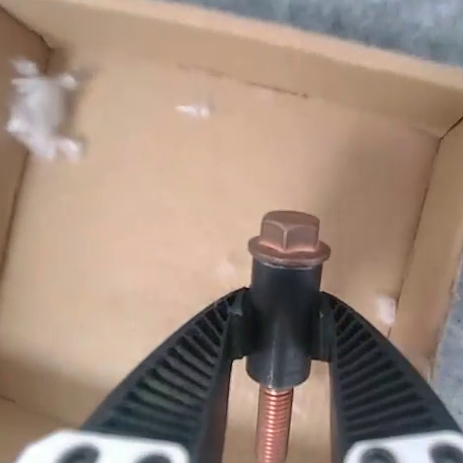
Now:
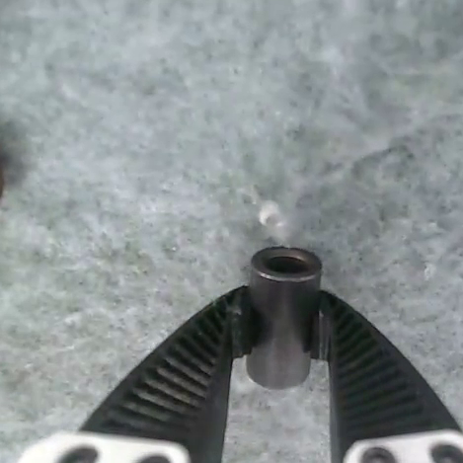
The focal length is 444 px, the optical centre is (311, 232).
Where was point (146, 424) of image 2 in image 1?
on the gripper
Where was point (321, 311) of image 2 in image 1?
on the gripper
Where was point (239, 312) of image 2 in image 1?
on the gripper
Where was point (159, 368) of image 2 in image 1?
on the gripper
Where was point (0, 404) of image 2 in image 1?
out of view
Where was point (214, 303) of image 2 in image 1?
on the gripper
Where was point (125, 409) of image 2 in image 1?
on the gripper
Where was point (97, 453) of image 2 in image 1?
on the gripper
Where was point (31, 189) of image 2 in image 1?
out of view
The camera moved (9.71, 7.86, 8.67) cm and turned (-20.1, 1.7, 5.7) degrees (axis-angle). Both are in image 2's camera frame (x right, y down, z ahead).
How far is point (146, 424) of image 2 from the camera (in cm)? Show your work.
Same point in image 1: it moves with the camera, so can't triangulate
Depth by eye ≈ 8.0 cm
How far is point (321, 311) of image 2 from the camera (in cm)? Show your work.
Same point in image 1: it moves with the camera, so can't triangulate
Depth by eye ≈ 11.6 cm
